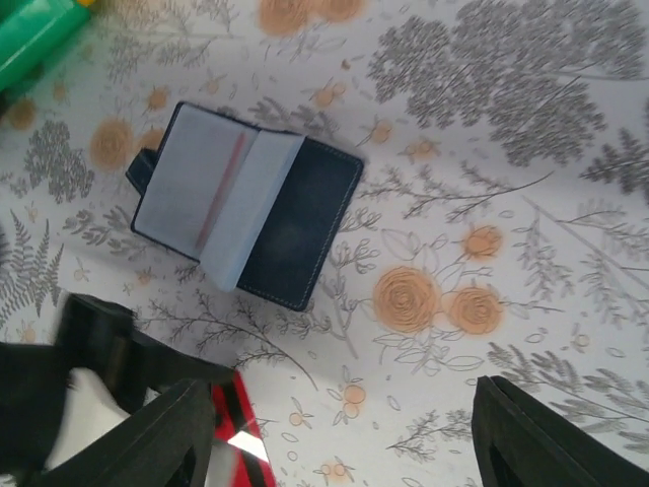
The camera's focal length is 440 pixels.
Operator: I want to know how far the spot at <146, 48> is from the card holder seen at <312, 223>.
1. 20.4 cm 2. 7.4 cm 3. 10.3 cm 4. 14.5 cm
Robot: 1
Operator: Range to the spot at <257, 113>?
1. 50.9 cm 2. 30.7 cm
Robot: 2
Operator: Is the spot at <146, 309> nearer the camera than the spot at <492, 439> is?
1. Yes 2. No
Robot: 2
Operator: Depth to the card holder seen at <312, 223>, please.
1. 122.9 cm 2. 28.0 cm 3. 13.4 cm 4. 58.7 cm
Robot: 2
